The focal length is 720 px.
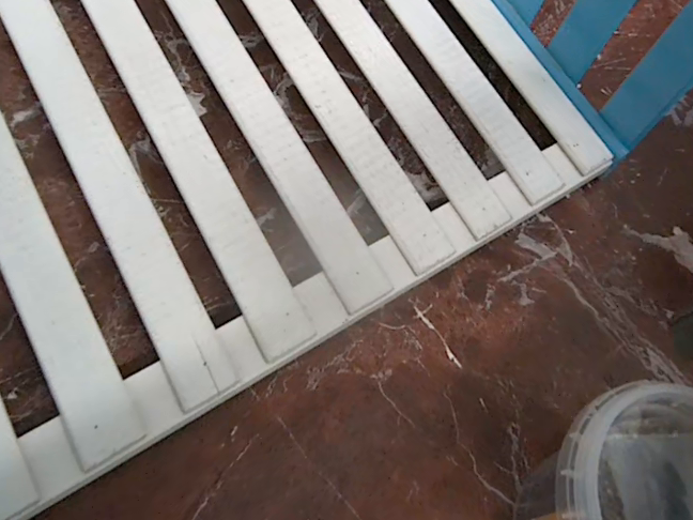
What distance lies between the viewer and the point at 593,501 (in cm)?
20.7

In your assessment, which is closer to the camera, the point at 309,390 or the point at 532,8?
the point at 309,390

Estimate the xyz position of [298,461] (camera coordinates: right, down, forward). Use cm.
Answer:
(-1.6, 6.2, 25.4)

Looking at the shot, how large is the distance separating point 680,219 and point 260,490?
22.0 centimetres

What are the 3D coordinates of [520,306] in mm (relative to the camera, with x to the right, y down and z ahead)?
(71, 16, 296)

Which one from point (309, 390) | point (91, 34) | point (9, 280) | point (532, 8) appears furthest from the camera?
point (532, 8)

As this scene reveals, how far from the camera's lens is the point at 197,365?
0.787 ft

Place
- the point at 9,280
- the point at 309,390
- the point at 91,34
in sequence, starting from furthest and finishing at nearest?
the point at 91,34 → the point at 309,390 → the point at 9,280

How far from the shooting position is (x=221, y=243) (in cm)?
25.7

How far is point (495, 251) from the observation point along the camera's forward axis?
11.93 inches

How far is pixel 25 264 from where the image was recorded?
0.24 m

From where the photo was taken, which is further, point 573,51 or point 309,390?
point 573,51

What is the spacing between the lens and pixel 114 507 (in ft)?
0.78

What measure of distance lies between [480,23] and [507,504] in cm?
19.5

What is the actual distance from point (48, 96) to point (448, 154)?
157 mm

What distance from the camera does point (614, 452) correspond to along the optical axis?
215 mm

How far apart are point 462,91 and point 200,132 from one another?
0.378 ft

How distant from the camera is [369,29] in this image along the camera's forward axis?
12.25 inches

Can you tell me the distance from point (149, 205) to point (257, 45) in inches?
3.91

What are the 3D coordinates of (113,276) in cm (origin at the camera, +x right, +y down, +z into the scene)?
(-8.3, 0.4, 26.4)

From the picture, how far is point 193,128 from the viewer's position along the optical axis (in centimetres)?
27.2

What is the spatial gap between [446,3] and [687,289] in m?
0.17

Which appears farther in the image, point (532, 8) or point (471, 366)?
point (532, 8)
